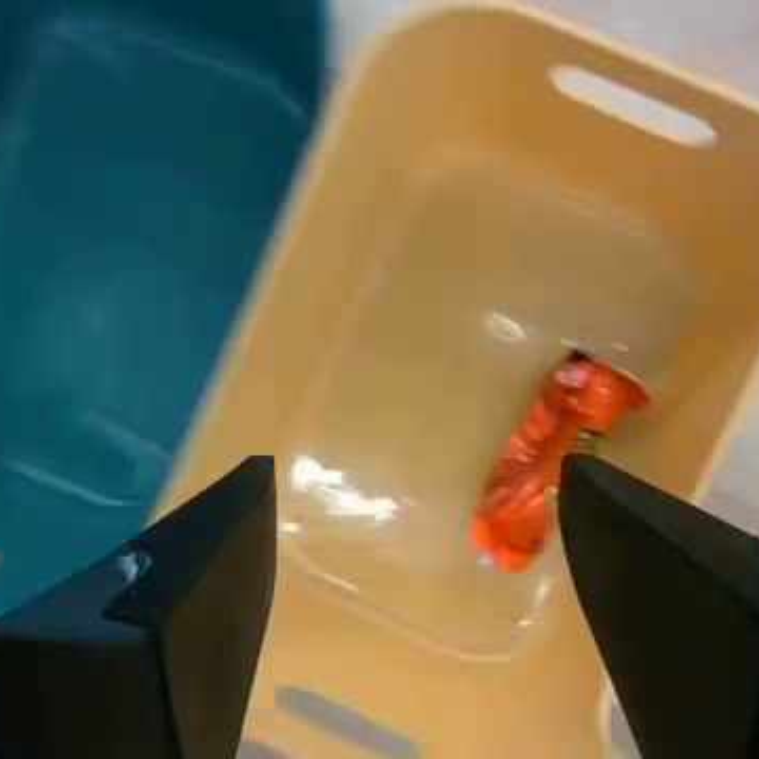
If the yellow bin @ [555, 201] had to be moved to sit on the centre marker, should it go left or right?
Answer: left
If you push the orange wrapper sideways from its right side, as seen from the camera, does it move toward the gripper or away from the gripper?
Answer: toward the gripper
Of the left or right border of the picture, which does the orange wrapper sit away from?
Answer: left
